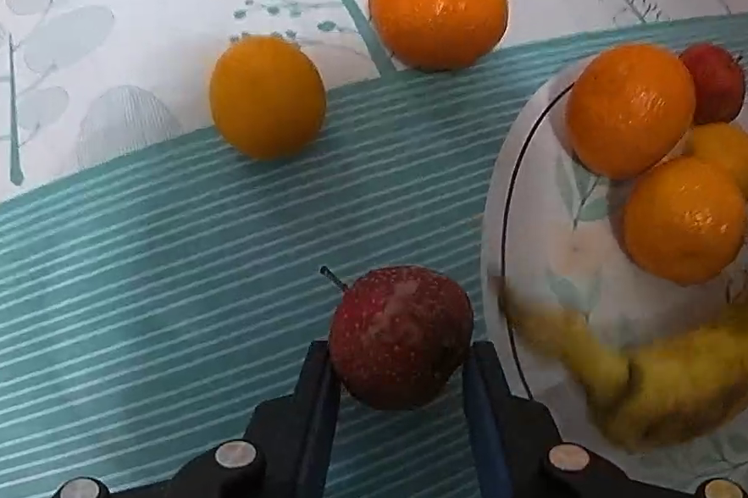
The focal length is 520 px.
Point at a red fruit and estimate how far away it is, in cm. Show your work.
Location: (402, 323)
Endpoints: (368, 404), (430, 270)
Apparent size = √((430 - 368)² + (404 - 270)²) = 148 px
Actual size ≈ 3.1 cm
Depth = focal length × actual size / apparent size = 520 × 3.1 / 148 = 10.9 cm
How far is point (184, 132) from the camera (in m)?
0.15
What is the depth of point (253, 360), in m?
0.13
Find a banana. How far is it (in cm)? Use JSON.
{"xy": [666, 392], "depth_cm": 12.8}
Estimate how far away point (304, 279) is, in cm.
14.3
